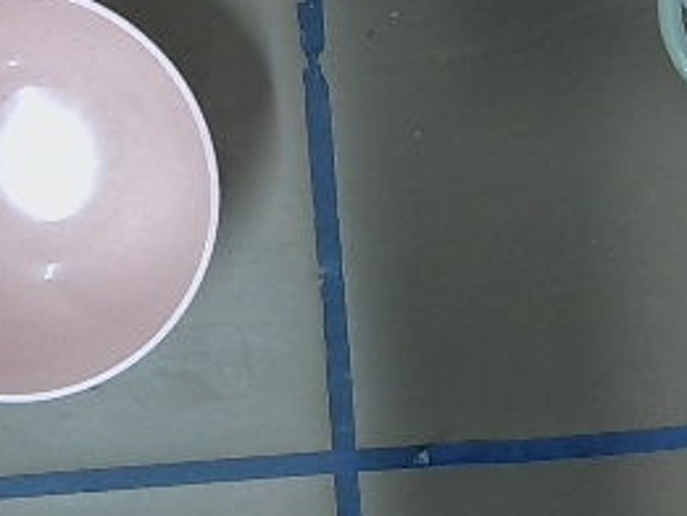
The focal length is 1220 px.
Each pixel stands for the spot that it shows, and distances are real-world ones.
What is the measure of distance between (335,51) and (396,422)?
156mm

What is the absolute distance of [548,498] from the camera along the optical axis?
52.6 cm

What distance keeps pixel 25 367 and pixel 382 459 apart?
158 mm

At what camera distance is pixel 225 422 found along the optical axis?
0.51 m

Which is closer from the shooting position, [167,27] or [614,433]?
[167,27]

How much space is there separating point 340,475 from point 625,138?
18.1 centimetres

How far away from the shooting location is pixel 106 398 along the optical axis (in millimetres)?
510

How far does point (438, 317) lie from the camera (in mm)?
505

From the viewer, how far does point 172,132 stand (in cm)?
44.9

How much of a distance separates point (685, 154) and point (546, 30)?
0.07m

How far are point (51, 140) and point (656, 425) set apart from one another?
27.3 centimetres

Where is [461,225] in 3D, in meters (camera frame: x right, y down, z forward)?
(0.048, -0.014, 0.496)

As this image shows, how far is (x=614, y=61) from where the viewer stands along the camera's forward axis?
481mm

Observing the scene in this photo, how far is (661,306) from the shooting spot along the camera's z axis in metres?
0.51

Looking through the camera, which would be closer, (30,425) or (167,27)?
(167,27)

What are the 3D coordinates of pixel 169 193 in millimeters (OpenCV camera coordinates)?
(-66, -25, 463)

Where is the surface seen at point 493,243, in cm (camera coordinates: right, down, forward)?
(6.0, -0.6, 49.8)

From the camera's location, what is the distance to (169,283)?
1.458 ft

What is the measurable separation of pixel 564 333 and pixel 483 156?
8.1cm

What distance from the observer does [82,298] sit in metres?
0.48
